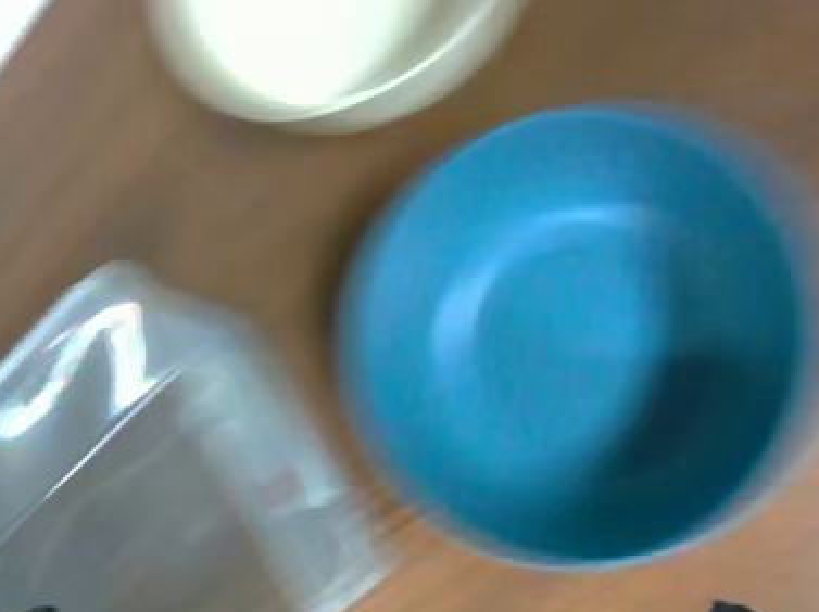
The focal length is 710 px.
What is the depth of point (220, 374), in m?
0.308
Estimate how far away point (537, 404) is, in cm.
32.3
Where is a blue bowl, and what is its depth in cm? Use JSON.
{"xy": [583, 354], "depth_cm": 31.5}
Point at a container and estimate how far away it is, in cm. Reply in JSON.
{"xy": [124, 495], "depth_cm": 42.4}
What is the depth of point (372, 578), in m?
0.355
